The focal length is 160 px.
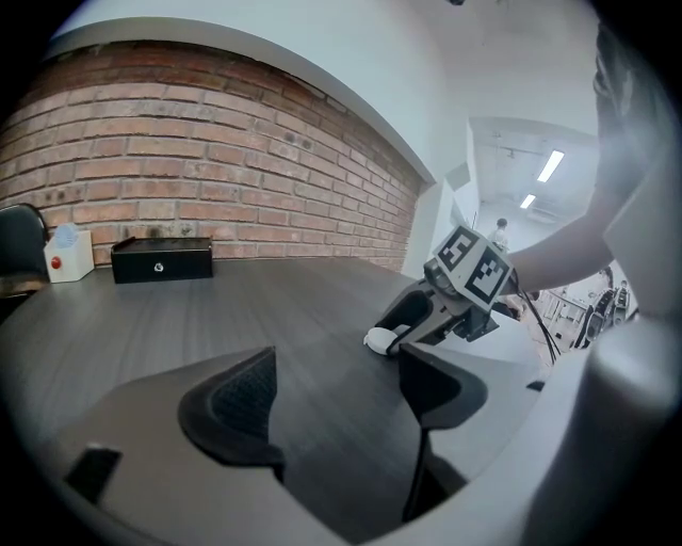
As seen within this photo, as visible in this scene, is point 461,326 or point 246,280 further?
point 246,280

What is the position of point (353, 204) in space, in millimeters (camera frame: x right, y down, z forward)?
(68, -336, 768)

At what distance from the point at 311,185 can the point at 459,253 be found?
1.923 feet

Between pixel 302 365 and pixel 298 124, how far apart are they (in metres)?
0.720

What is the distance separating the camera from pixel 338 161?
627 mm

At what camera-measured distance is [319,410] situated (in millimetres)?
124

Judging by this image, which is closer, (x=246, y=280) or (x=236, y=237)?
(x=246, y=280)

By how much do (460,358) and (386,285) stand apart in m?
0.482

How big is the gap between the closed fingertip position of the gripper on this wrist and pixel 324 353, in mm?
109

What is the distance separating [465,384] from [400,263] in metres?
1.400

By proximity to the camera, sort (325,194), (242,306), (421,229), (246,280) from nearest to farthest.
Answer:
(242,306) < (246,280) < (325,194) < (421,229)

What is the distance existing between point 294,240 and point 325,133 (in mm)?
464

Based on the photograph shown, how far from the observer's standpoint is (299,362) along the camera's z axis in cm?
17.7

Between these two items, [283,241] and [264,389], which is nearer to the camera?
[264,389]

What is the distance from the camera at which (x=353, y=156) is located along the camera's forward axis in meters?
0.669

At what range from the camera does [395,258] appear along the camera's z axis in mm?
1265

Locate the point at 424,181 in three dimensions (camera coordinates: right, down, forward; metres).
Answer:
(0.730, -0.770, 1.185)

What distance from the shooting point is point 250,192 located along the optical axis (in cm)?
45.0

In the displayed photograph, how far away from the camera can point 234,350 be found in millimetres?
166

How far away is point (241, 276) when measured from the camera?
37.1cm

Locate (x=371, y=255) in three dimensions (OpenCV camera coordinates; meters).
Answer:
(0.202, -0.102, 1.010)

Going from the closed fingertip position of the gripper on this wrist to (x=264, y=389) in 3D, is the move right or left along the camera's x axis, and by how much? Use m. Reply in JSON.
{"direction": "left", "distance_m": 0.046}

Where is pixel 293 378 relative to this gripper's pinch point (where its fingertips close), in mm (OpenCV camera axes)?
(-58, 64, 44)

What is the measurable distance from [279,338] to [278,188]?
50.5 cm

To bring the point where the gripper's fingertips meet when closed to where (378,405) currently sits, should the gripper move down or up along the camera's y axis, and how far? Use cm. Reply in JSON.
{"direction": "down", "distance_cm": 8.6}

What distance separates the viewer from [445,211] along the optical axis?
4.161ft

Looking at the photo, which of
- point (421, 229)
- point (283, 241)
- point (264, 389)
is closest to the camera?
point (264, 389)
